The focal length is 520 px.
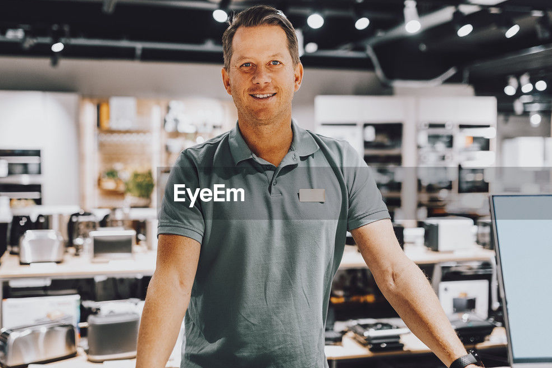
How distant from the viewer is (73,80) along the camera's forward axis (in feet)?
25.8

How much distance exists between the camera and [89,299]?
3427 millimetres

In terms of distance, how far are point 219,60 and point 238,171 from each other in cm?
727

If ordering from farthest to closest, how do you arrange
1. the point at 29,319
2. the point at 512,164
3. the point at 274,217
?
the point at 512,164, the point at 29,319, the point at 274,217

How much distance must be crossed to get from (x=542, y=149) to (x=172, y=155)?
556 centimetres

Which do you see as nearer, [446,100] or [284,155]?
[284,155]

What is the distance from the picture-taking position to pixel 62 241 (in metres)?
3.23

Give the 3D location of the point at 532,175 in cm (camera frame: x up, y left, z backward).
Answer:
(14, -403, -833)

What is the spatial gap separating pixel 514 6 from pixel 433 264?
295 centimetres

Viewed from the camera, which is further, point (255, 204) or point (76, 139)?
point (76, 139)

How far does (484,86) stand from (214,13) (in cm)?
521

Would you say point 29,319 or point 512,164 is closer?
point 29,319

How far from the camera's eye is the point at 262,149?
4.62 feet

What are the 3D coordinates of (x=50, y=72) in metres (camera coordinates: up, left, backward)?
(1.66, 3.37, -7.77)

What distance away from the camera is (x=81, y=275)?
9.86ft

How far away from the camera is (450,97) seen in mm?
8042

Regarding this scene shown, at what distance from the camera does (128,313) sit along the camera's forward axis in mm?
2807

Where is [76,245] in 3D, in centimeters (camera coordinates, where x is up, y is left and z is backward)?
(-42, 136, -353)

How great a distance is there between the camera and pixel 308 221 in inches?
55.0

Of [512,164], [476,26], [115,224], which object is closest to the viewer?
[115,224]

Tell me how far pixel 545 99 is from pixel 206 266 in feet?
25.1

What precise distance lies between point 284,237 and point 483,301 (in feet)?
9.03

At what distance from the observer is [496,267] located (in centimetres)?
97
